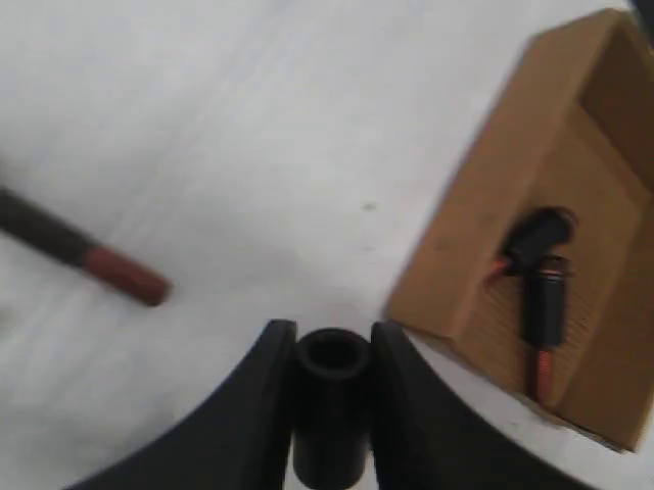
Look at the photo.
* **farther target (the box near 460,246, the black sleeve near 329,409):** The box.
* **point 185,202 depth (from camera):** 6.7 in.
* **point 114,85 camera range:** 6.1 in.
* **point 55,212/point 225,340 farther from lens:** Point 225,340.
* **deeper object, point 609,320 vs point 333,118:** Point 609,320.
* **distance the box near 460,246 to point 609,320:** 5.9 in.
